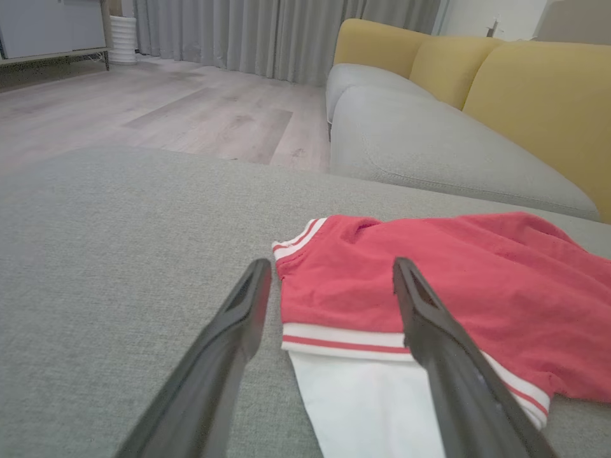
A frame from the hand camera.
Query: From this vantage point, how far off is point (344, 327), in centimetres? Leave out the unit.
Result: 18.2
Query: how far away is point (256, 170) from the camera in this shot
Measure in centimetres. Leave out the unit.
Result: 40.5
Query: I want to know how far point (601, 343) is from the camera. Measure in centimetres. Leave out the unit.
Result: 17.0
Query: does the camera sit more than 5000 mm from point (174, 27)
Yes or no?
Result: No
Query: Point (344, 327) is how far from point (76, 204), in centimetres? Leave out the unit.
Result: 25.9
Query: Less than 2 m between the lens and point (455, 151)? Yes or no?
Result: Yes
